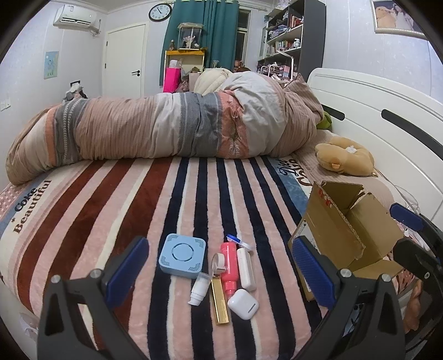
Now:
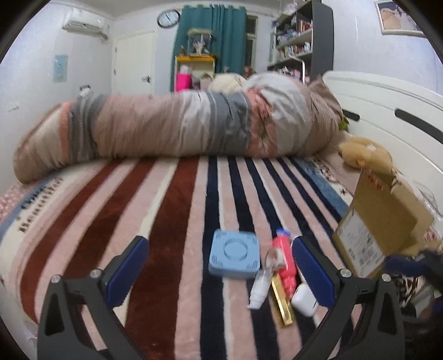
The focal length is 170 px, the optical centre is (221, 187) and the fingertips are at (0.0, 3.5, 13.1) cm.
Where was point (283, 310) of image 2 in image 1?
[219, 310]
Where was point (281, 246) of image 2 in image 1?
[227, 251]
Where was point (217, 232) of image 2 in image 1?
[169, 236]
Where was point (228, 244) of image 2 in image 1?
[177, 247]
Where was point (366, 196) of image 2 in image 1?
[316, 209]
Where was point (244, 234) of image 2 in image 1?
[193, 238]
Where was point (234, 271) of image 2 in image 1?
[178, 271]
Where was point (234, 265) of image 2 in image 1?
[179, 265]
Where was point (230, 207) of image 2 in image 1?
[189, 211]
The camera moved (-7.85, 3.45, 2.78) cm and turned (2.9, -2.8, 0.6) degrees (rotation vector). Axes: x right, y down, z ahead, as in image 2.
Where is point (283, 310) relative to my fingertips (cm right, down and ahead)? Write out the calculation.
In image 1: (219, 310)
Lens distortion: too large to triangulate
Depth by eye ~ 18.2 cm
Right of the camera ~ 8.8 cm
Down from the camera ~ 17.4 cm
Offset = (right, down, depth) - fingertips = (8.8, 17.4, 18.2) - (0.0, 3.5, 13.1) = (8.8, 13.9, 5.1) cm
Would closing now pinch that exact spot? no
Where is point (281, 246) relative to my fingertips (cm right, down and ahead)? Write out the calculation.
In image 1: (227, 251)
Lens distortion: too large to triangulate
Depth by eye ~ 27.3 cm
Right of the camera ~ 10.6 cm
Down from the camera ~ 10.4 cm
Offset = (right, down, depth) - fingertips = (10.6, 10.4, 27.3) - (0.0, 3.5, 13.1) = (10.6, 6.9, 14.2) cm
Would closing now pinch that exact spot? no
